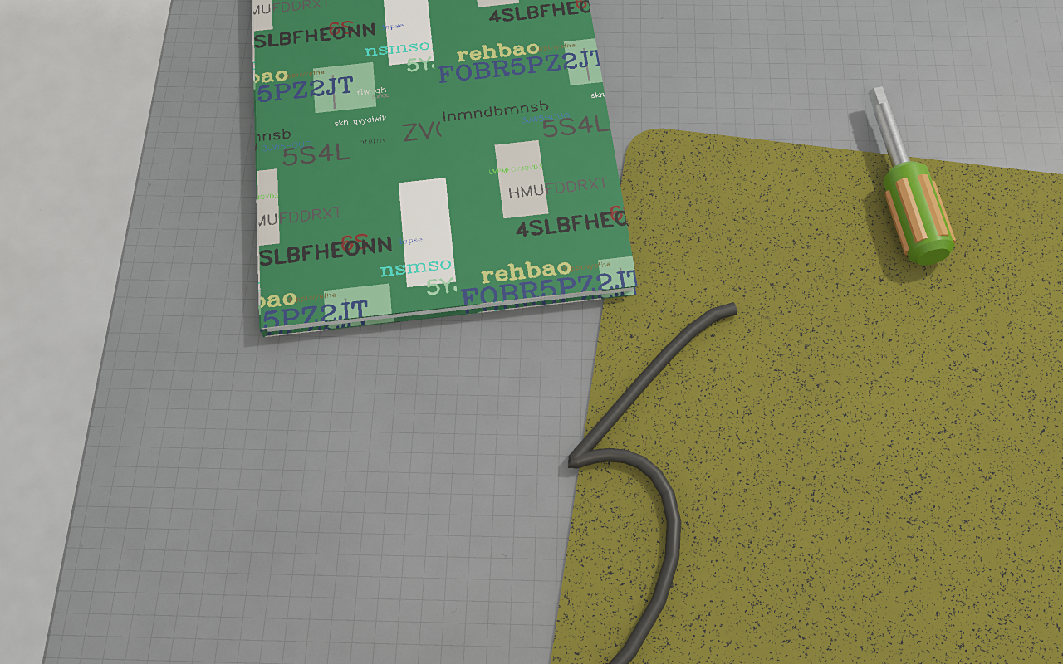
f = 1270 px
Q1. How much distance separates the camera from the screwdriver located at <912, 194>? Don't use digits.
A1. fifty-eight centimetres

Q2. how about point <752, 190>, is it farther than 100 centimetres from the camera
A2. no

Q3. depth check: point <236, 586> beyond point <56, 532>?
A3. no

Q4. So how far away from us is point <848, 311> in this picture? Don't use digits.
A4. fifty-seven centimetres

